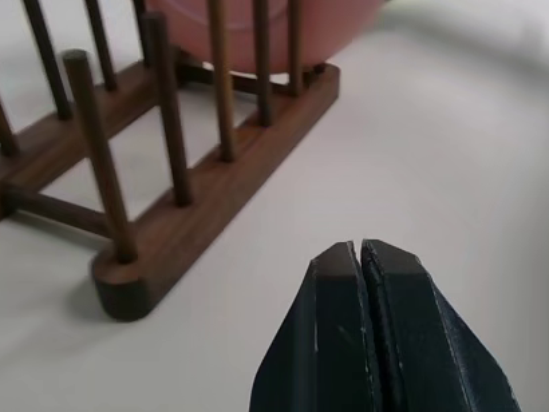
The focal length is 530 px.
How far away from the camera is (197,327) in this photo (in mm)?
193

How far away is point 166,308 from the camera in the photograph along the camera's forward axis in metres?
0.201

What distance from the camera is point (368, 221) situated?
24.0 centimetres

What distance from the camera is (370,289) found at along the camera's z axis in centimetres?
7.9

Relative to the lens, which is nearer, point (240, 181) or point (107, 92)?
point (240, 181)

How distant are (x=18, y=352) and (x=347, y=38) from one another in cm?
22.1

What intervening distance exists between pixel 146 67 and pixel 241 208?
13.7cm

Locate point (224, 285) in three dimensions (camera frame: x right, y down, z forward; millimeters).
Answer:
(-19, 31, 210)

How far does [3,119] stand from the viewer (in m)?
0.246

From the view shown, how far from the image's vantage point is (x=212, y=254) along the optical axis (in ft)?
0.733

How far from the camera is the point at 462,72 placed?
36.4 cm

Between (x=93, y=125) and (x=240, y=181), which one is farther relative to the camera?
(x=240, y=181)

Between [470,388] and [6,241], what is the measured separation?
220 mm

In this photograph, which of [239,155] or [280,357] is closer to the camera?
[280,357]

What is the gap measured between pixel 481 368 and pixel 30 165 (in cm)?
24.0

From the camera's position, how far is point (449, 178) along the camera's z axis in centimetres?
26.5

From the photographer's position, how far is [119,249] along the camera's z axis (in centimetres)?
19.1

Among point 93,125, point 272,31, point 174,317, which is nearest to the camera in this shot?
point 93,125

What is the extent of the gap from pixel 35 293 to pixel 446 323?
0.179 m

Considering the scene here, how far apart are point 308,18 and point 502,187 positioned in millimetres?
132

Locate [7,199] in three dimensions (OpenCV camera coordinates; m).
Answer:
(-0.117, -0.003, 0.242)

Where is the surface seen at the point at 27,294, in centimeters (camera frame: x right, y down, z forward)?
(-9.4, 3.4, 20.8)

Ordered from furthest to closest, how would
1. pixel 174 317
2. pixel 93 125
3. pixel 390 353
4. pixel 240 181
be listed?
pixel 240 181
pixel 174 317
pixel 93 125
pixel 390 353
